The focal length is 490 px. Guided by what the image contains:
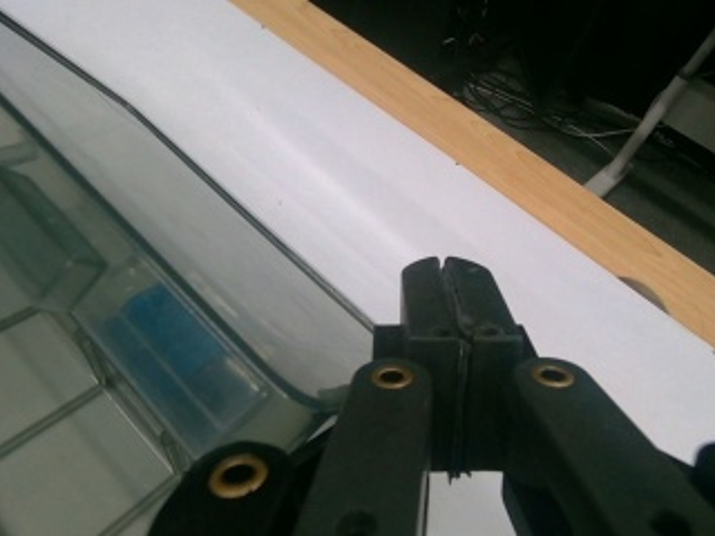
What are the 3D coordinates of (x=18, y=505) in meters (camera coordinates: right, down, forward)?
(-0.112, 0.079, 0.171)

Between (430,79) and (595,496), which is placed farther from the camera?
(430,79)

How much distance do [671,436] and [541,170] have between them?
22.7 centimetres

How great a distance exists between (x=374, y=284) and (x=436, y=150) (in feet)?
0.431

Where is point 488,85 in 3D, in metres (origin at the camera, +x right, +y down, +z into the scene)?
(0.486, -0.675, 1.760)

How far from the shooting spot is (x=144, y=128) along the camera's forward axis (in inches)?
11.90

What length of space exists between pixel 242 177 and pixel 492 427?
0.796 ft

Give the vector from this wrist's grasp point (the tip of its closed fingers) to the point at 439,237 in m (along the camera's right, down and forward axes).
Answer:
(0.031, -0.025, 0.177)

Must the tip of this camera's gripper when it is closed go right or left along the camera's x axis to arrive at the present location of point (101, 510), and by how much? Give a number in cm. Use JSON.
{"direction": "left", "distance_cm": 10.6}

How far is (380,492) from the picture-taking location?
0.051 metres

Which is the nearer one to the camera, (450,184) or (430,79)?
(450,184)

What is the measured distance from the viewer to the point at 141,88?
32.2 centimetres

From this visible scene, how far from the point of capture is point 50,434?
18.6 cm

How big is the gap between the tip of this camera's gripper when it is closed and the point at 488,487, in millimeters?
130

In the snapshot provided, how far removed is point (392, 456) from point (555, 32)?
1.673 m

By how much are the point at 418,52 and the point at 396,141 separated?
1.257 m

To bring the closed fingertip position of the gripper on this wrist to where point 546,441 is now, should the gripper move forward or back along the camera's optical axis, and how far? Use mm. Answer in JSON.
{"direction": "back", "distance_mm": 53}

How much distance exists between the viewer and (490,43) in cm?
173.4

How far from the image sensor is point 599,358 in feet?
0.833

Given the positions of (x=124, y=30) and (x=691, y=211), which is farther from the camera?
(x=691, y=211)

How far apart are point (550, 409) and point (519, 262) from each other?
0.239m

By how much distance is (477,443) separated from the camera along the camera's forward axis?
7.9cm

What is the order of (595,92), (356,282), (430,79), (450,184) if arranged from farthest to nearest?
1. (595,92)
2. (430,79)
3. (450,184)
4. (356,282)

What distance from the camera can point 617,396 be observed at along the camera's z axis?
0.791ft

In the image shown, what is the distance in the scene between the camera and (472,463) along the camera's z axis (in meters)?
0.079

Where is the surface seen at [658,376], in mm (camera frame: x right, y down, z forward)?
(165, 60, 253)

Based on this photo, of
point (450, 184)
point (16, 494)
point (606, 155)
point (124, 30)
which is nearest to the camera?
point (16, 494)
